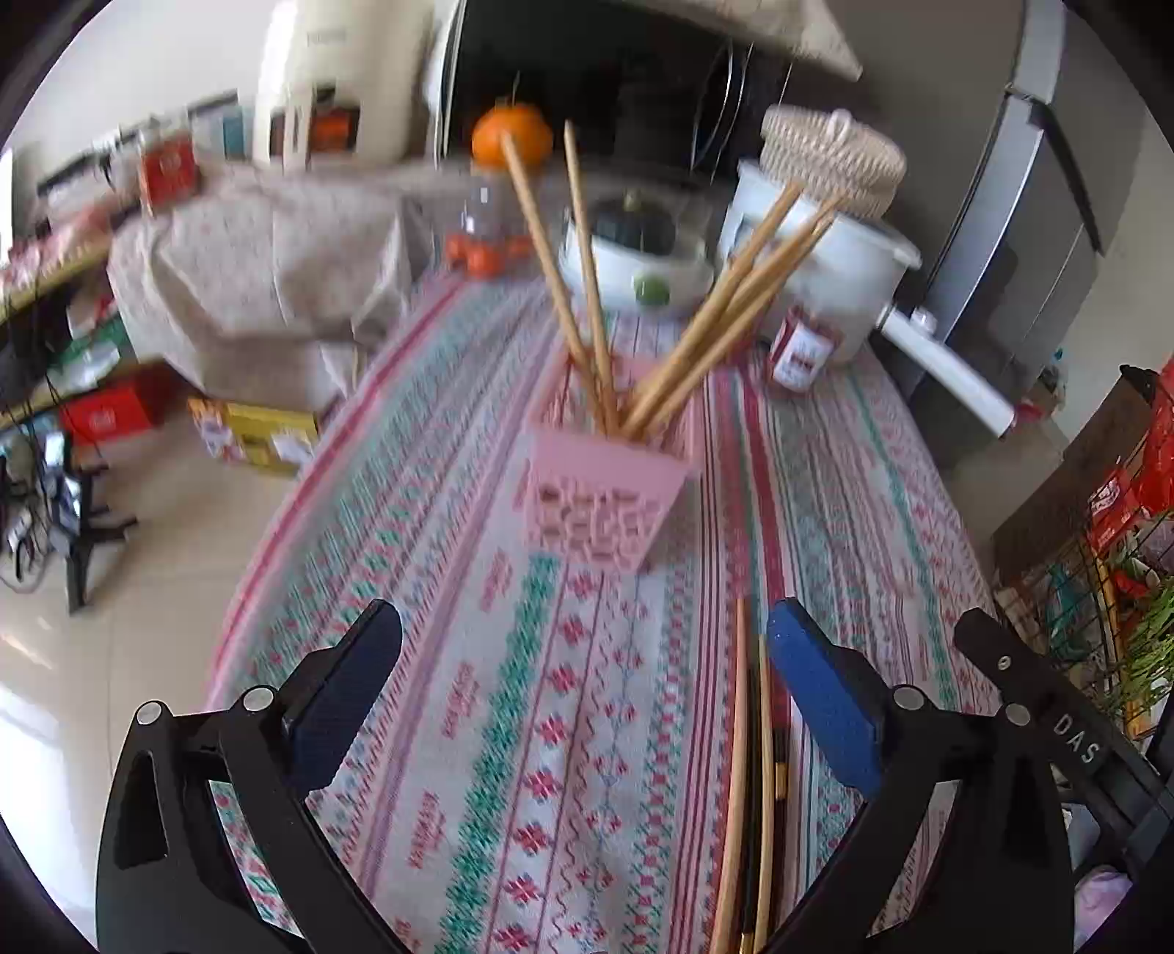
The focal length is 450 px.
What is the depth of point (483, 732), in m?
0.189
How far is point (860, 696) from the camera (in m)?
0.066
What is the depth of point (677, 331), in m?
0.452
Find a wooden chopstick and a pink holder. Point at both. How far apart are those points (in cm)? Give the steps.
Wooden chopstick: pixel (605, 395), depth ≈ 23.6 cm
Pink holder: pixel (601, 498), depth ≈ 21.4 cm
Gap across the image ≈ 5.3 cm
Depth gap = 23.6 − 21.4 = 2.2 cm
Distance = √(gap across the image² + depth gap²) = √(5.3² + 2.2²) = 5.7 cm
